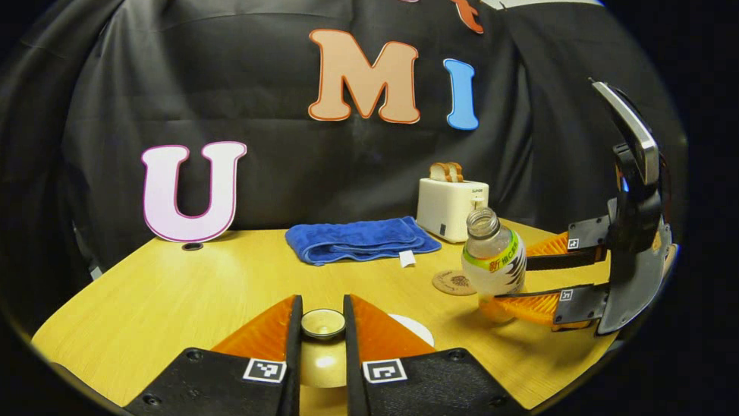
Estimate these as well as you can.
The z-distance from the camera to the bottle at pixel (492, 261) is 179 mm.
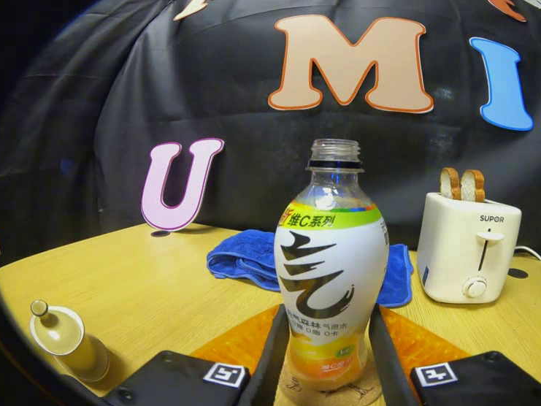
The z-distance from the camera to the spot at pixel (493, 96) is 285 mm.
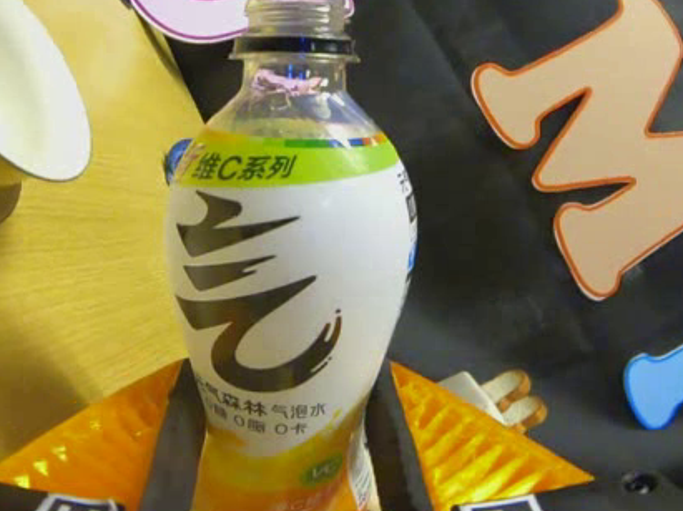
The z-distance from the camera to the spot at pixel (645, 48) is 604 mm.
